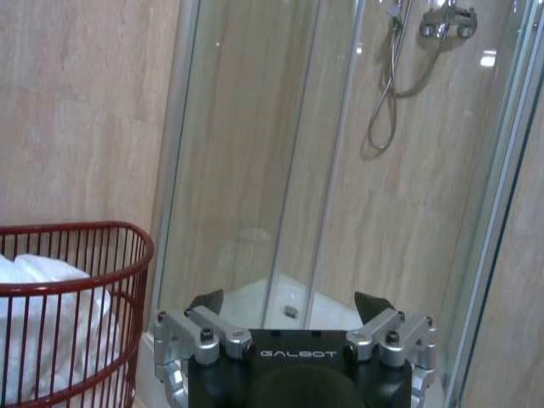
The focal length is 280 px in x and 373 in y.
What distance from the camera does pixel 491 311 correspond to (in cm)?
102.3

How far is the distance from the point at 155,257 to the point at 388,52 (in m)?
0.895

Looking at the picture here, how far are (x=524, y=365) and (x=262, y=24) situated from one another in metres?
1.215

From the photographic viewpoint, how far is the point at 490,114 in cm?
92.6

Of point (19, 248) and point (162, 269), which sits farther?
point (162, 269)

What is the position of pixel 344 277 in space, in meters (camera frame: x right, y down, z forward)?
(0.281, 0.211, 1.110)

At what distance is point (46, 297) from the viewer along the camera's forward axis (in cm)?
39.4

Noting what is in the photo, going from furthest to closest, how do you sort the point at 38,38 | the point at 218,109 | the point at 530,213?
the point at 530,213 → the point at 218,109 → the point at 38,38

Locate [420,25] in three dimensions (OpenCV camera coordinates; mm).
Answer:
(548, -512, 1038)

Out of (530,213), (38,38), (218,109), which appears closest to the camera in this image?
(38,38)

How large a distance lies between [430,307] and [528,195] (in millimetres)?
445

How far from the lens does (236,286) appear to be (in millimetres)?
660

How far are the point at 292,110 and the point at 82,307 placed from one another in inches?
18.88

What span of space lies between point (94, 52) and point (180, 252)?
0.396 m

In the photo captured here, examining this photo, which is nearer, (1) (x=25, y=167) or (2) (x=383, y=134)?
(1) (x=25, y=167)

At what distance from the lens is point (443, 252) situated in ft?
3.429

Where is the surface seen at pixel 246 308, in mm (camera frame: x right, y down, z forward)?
(-64, 177, 643)

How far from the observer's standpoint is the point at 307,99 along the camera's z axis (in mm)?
588

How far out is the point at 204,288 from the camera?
0.706m

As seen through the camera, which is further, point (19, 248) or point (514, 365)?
point (514, 365)

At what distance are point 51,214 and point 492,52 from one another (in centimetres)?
131.0

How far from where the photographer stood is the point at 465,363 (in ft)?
2.588

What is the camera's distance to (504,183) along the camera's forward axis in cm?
76.1
